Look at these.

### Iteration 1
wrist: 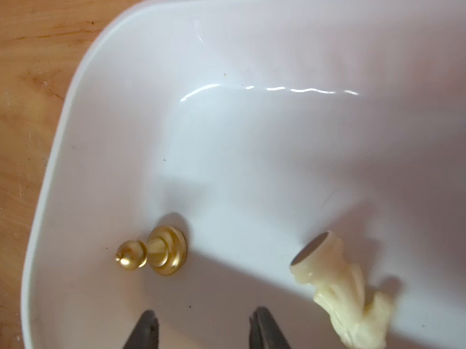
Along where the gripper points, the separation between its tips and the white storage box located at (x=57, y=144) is 2.9 in.
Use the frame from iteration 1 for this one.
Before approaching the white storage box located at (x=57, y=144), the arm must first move 2.8 in to the left and 0.8 in up.

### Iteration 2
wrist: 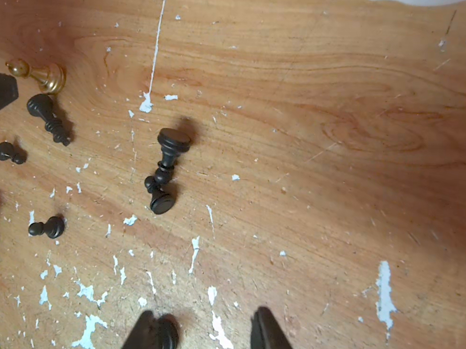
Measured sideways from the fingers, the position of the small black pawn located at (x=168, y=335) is 0.9 in to the left.

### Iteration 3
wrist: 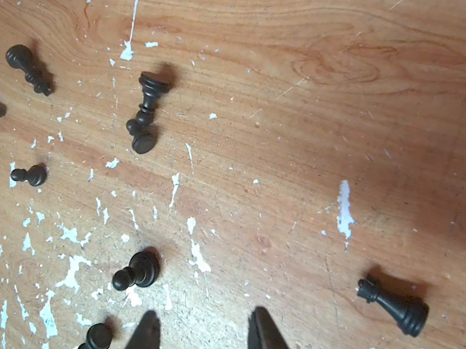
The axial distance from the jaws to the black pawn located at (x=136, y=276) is 3.1 in.
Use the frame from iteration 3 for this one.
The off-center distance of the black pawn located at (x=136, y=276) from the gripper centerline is 1.8 in to the left.
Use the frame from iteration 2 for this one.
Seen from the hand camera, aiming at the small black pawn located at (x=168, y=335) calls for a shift down.
